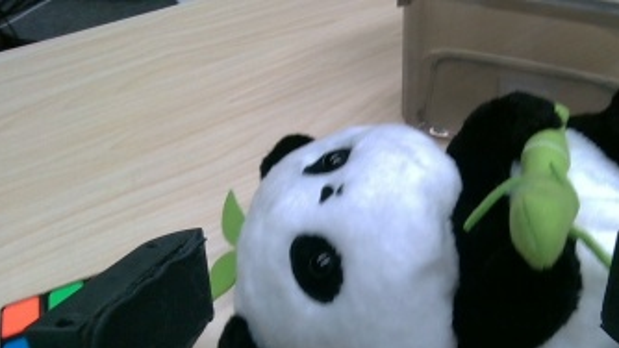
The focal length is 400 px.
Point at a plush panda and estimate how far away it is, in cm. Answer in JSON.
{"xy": [340, 328], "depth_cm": 14.6}
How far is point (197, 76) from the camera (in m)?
0.360
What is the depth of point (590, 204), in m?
0.158
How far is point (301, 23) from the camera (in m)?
0.413
